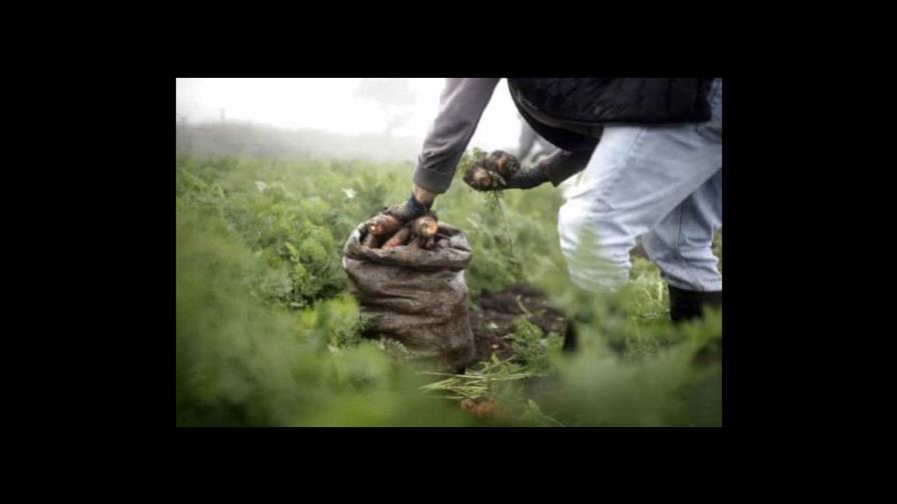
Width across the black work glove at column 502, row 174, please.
11 centimetres.
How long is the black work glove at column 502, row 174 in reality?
24 centimetres.
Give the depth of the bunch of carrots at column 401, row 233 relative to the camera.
188 centimetres.
